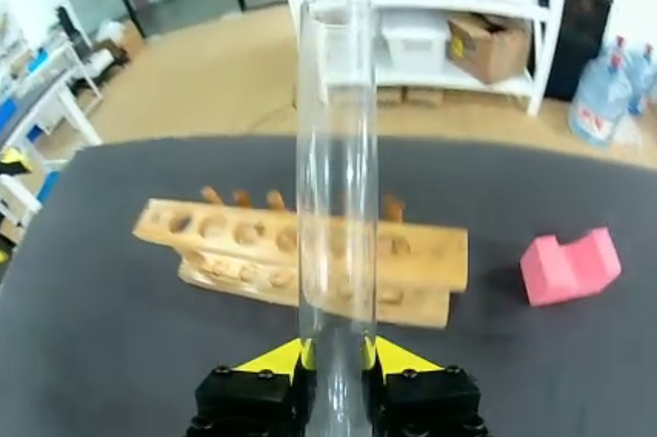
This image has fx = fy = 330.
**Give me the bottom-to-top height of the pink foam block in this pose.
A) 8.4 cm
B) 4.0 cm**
B)

